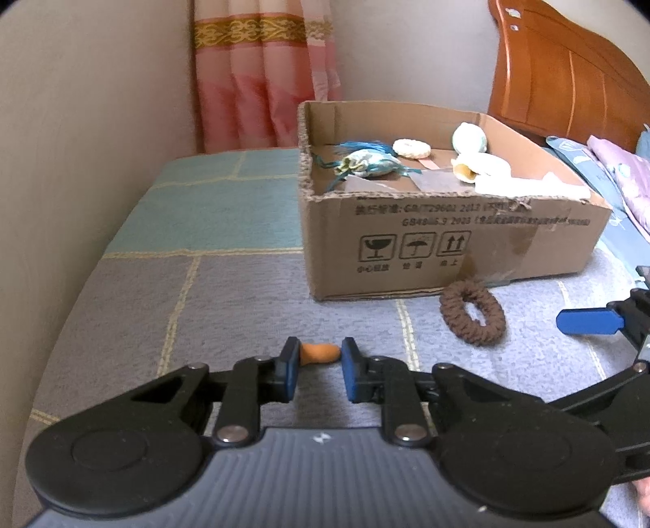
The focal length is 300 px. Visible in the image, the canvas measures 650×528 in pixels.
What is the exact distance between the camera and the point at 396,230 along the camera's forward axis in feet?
0.515

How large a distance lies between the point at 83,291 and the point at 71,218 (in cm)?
7.1

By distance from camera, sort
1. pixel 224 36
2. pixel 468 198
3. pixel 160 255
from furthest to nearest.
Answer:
pixel 224 36 > pixel 160 255 > pixel 468 198

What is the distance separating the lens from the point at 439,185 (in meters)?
0.244

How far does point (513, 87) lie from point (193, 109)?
97.0 centimetres

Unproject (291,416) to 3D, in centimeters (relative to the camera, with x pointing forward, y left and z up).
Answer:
(13.9, 1.6, -7.2)

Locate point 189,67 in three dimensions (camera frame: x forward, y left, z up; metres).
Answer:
(0.461, 0.269, 0.415)

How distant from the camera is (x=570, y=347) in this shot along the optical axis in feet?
0.529

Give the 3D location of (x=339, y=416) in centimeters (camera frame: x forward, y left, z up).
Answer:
(13.9, -0.8, -7.1)

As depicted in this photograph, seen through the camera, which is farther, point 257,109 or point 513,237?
point 257,109

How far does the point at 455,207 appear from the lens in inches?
5.87

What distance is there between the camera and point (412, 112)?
33.4 centimetres

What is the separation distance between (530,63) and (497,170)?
922 mm

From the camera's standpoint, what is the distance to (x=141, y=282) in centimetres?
20.2

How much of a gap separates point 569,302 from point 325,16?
71.6 centimetres

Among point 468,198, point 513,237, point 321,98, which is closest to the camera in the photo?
point 468,198

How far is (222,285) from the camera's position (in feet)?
0.663

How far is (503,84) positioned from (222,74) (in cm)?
88.0

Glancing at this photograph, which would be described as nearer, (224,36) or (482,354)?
(482,354)

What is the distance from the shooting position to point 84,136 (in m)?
0.206

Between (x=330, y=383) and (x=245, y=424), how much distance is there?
94 millimetres

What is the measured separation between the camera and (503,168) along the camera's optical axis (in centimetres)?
25.1

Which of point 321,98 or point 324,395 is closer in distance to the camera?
point 324,395
